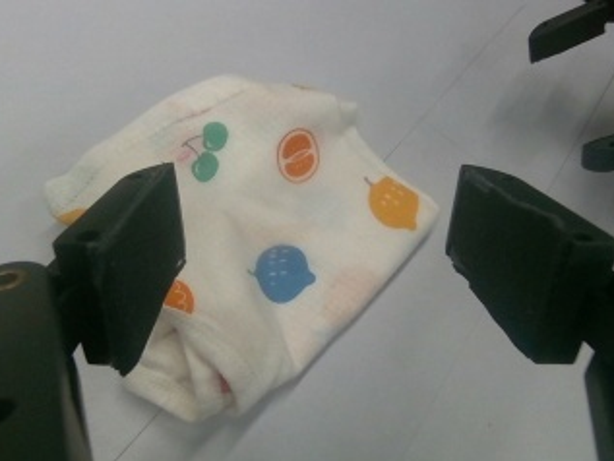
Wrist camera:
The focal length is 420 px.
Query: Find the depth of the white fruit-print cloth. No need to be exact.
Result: 0.20 metres
